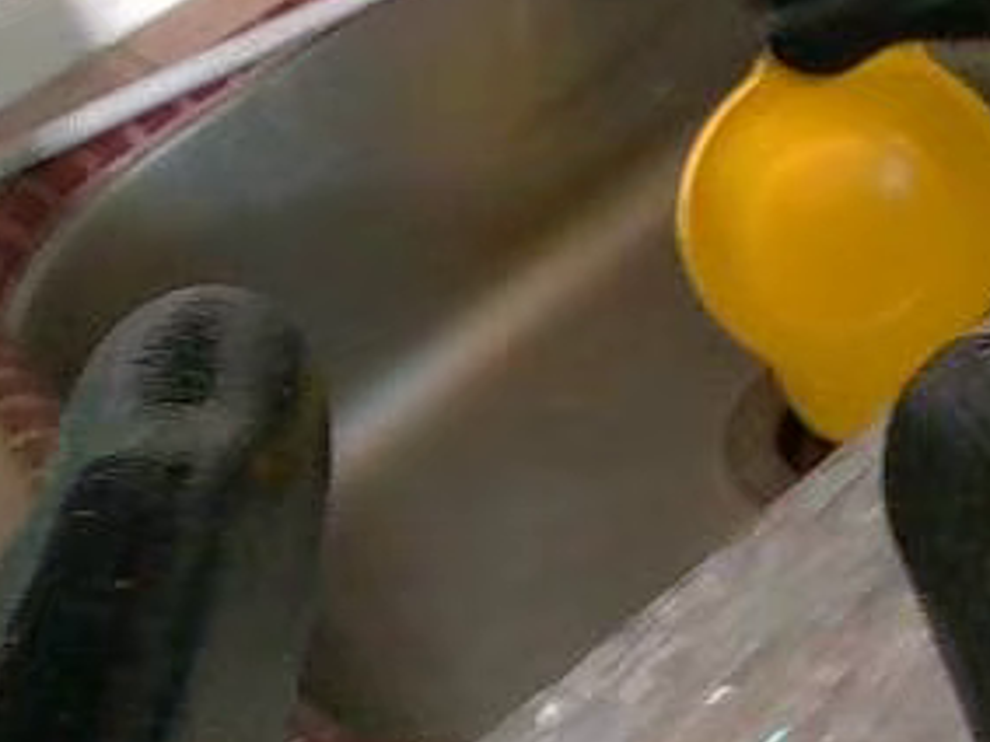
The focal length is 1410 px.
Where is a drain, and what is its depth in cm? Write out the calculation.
Location: (774, 449)
Opposite edges: (732, 476), (794, 414)
Size in the image = sqrt((794 - 732)**2 + (476 - 414)**2) = 88 px
True size ~ 3.0 cm
Distance = focal length * true size / size in the image = 1410 * 3.0 / 88 = 48.1 cm
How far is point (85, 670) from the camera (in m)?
0.062
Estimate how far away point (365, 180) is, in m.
0.494
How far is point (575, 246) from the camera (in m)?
0.542
